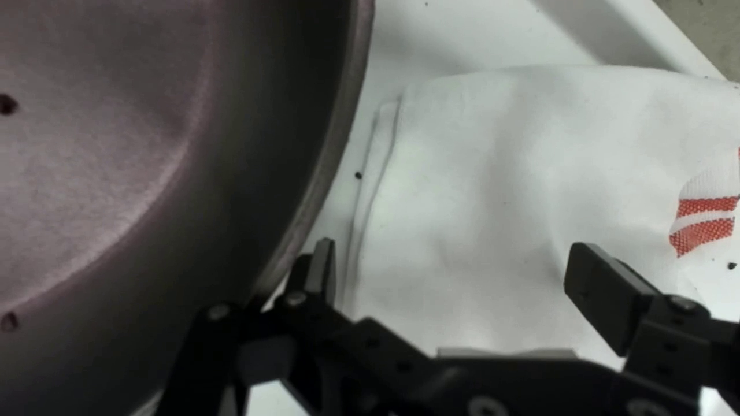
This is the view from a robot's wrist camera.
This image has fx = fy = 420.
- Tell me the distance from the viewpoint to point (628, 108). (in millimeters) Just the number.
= 186
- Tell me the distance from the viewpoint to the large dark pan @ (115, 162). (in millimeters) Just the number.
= 153
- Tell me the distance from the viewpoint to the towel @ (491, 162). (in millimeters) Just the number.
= 190
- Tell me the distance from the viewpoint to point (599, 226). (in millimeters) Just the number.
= 192
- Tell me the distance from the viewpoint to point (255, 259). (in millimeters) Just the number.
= 131
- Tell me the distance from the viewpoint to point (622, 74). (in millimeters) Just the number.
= 184
